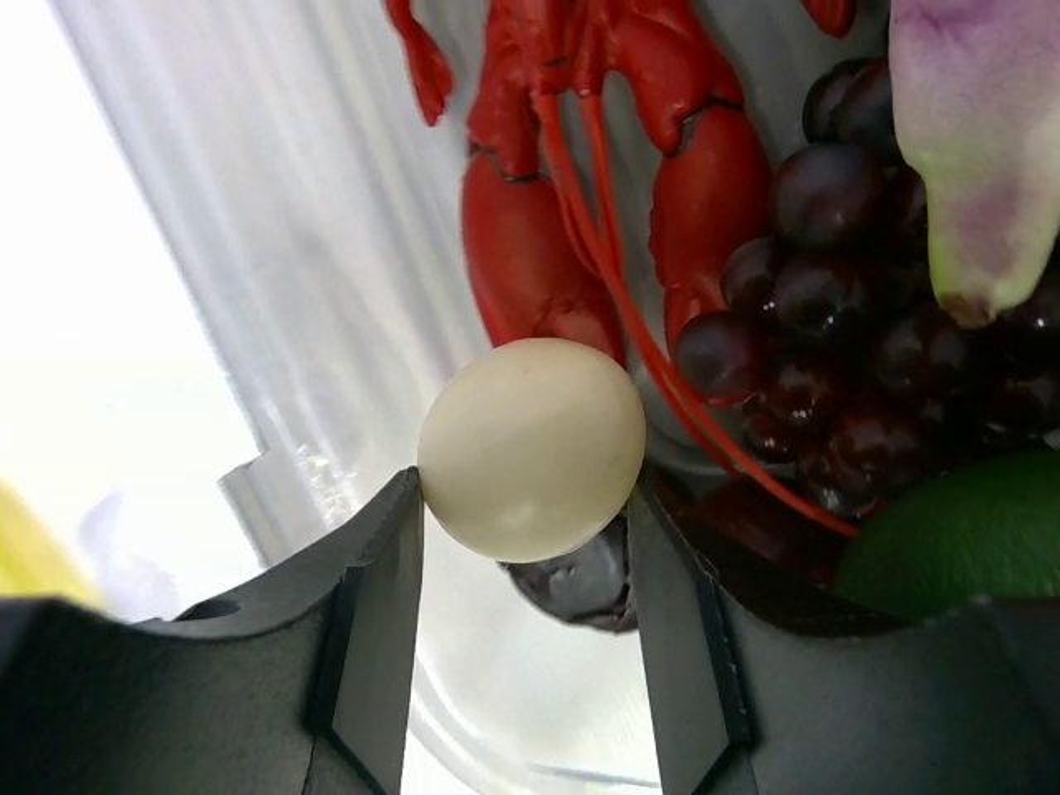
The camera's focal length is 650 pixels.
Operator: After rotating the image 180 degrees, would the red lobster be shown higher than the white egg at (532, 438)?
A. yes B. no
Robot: B. no
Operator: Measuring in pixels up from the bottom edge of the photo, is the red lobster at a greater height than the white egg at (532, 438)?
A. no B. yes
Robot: B. yes
